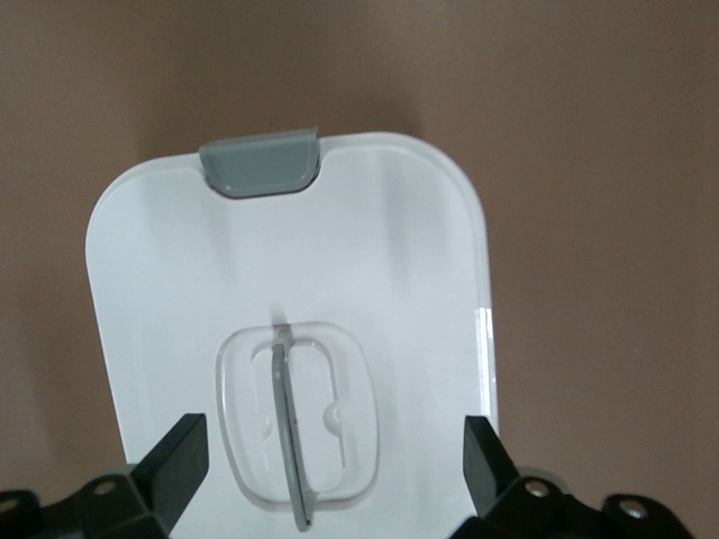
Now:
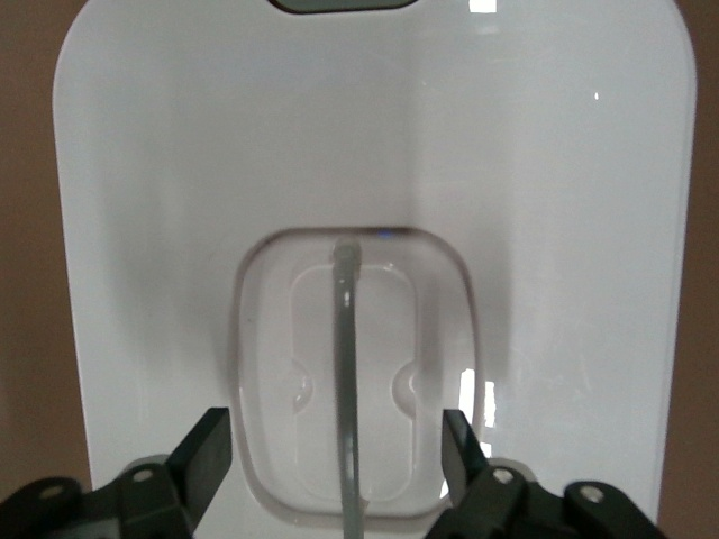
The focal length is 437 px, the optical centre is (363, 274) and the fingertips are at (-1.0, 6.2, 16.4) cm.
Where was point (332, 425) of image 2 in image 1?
[280, 445]
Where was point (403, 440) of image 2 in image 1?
[335, 451]
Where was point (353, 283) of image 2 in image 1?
[289, 355]
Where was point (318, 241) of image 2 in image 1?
[266, 333]
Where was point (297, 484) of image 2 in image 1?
[270, 485]
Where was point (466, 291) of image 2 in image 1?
[362, 356]
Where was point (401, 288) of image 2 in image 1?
[321, 357]
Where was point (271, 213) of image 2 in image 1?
[234, 319]
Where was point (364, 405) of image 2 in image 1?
[305, 431]
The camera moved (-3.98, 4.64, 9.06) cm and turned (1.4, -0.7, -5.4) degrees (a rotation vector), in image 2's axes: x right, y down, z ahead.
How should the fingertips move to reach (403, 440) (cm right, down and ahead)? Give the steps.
Match in image 1: (335, 451)
Lens distortion: small
Corrected for the turn = (335, 451) rotated by (-1.4, 0.7, 5.4) degrees = (323, 460)
Disparity in x = 323 - 403 = -80 px
Pixels from centre = 323 - 363 = -40 px
Depth = (focal length * move right - pixels from centre * move ahead) / disparity = (437 * (-3.98) - (-40) * 9.06) / (-80) = (-1739.26 - (-362.4)) / (-80) = -1376.86 / (-80) = 17.2 cm
Right of the camera = (x - centre x) * depth / focal length = (403 - 363) * 17.2 / 437 = 1.6 cm
Down from the camera = (y - centre y) * depth / focal length = (440 - 274) * 17.2 / 437 = 6.5 cm
From the fingertips = (right, down, depth) - fingertips = (1.6, 6.5, 17.2) - (-1.0, 6.2, 16.4) = (2.6, 0.3, 0.8) cm
Between the fingers? maybe
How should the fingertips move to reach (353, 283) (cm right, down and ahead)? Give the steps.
Match in image 1: (289, 355)
Lens distortion: small
Corrected for the turn = (289, 355) rotated by (-1.4, 0.7, 5.4) degrees = (286, 359)
Disparity in y = 359 - 283 = 76 px
Pixels from centre = 359 - 274 = 85 px
Depth = (focal length * move down - pixels from centre * move ahead) / disparity = (437 * 4.64 - 85 * 9.06) / 76 = (2027.68 - 770.1) / 76 = 1257.58 / 76 = 16.5 cm
Right of the camera = (x - centre x) * depth / focal length = (353 - 363) * 16.5 / 437 = -0.4 cm
Down from the camera = (y - centre y) * depth / focal length = (283 - 274) * 16.5 / 437 = 0.3 cm
From the fingertips = (right, down, depth) - fingertips = (-0.4, 0.3, 16.5) - (-1.0, 6.2, 16.4) = (0.6, -5.9, 0.1) cm
Between the fingers? no
